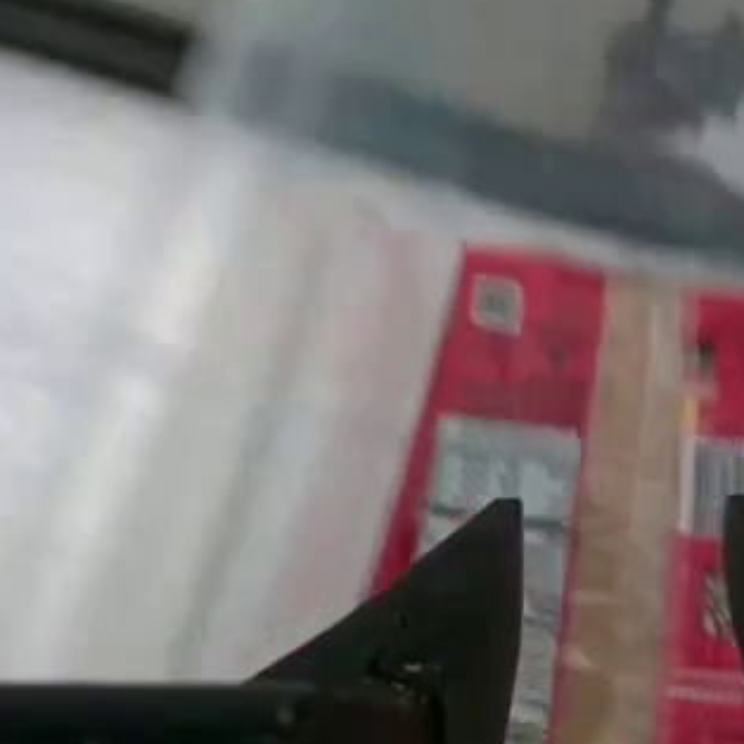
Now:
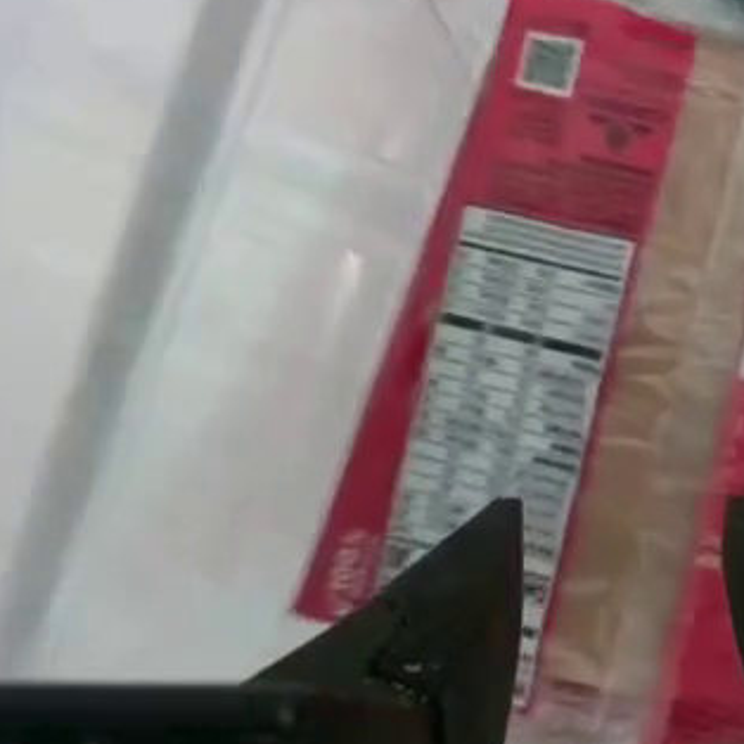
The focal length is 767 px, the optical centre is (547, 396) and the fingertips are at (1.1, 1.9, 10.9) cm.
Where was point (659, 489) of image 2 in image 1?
[625, 635]
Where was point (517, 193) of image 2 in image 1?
[482, 404]
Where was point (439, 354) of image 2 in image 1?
[430, 540]
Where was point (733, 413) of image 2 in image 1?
[677, 562]
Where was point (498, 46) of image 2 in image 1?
[456, 293]
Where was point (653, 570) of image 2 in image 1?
[630, 710]
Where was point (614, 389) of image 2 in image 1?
[580, 553]
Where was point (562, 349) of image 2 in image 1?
[532, 525]
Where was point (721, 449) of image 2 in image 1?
[672, 594]
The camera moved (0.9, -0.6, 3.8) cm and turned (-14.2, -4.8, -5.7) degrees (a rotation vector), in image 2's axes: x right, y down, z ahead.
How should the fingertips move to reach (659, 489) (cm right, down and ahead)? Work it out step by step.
Match in image 1: (625, 635)
Lens distortion: small
Without the rotation = (625, 635) rotated by (14.2, 4.8, 5.7) degrees = (672, 449)
Disparity in y = 449 - 489 = -40 px
Pixels from centre = 449 - 396 = 53 px
Depth = (focal length × move down - pixels from centre × move ahead) / disparity = (767 × (-0.6) - 53 × 3.8) / (-40) = (-460.2 - 201.4) / (-40) = -661.6 / (-40) = 16.5 cm
Right of the camera = (x - centre x) × depth / focal length = (659 - 547) × 16.5 / 767 = 2.4 cm
Down from the camera = (y - centre y) × depth / focal length = (489 - 396) × 16.5 / 767 = 2.0 cm
Offset = (right, down, depth) - fingertips = (2.4, 2.0, 16.5) - (1.1, 1.9, 10.9) = (1.3, 0.1, 5.6) cm
Between the fingers? no
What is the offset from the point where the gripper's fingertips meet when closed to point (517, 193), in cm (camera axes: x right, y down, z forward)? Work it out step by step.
Match in image 1: (482, 404)
Lens distortion: small
Without the rotation = (482, 404) rotated by (14.2, 4.8, 5.7) degrees = (555, 207)
Disparity in x = 555 - 517 = 38 px
Pixels from centre = 555 - 547 = 8 px
Depth = (focal length × move right - pixels from centre × move ahead) / disparity = (767 × 0.9 - 8 × 3.8) / 38 = (690.3 - 30.4) / 38 = 659.9 / 38 = 17.4 cm
Right of the camera = (x - centre x) × depth / focal length = (517 - 547) × 17.4 / 767 = -0.7 cm
Down from the camera = (y - centre y) × depth / focal length = (193 - 396) × 17.4 / 767 = -4.6 cm
Offset = (right, down, depth) - fingertips = (-0.7, -4.6, 17.4) - (1.1, 1.9, 10.9) = (-1.8, -6.5, 6.5) cm
Between the fingers? no
